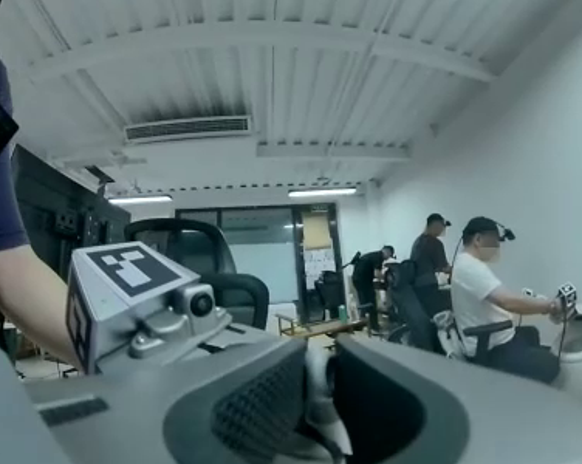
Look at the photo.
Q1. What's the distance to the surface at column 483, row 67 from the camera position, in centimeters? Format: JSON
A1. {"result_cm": 153.2}

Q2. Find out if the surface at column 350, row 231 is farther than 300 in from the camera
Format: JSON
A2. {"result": false}

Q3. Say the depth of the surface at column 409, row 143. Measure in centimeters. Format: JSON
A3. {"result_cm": 323.7}

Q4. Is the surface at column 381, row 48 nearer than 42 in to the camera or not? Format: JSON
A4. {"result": false}

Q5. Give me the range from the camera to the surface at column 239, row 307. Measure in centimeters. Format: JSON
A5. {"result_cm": 59.5}

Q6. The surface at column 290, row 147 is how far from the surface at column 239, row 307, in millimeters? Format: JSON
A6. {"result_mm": 2982}

